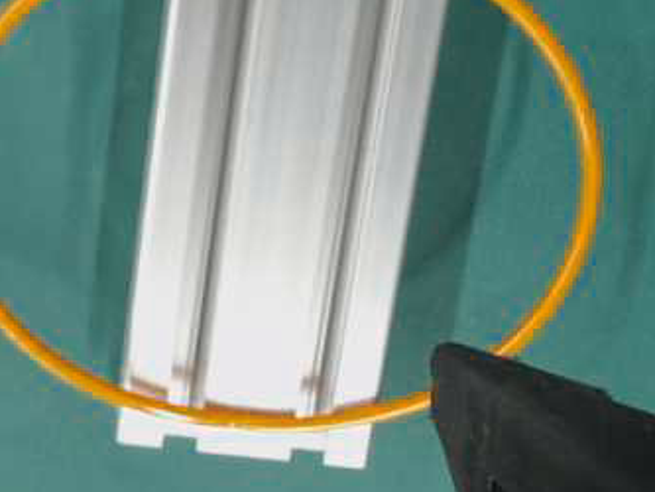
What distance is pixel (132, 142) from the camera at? Roughly 0.312 metres
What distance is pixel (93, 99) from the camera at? Roughly 0.307 metres
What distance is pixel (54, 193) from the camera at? Roughly 0.311 metres
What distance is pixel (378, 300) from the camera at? Roughly 0.311 metres
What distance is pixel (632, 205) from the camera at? Roughly 0.342 metres
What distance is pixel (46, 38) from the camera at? Roughly 0.302 metres
